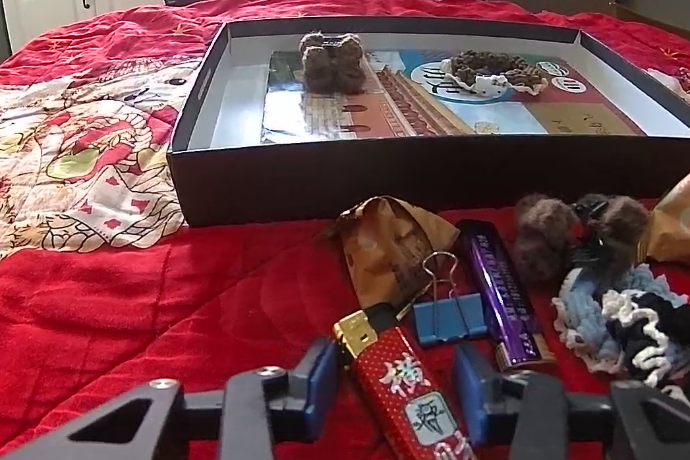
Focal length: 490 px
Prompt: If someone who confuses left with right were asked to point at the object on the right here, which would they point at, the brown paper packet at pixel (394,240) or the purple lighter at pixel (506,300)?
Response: The brown paper packet.

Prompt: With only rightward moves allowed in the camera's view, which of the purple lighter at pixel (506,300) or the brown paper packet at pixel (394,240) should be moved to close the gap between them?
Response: The brown paper packet.

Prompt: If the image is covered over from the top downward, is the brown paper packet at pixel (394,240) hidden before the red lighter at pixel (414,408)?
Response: Yes.

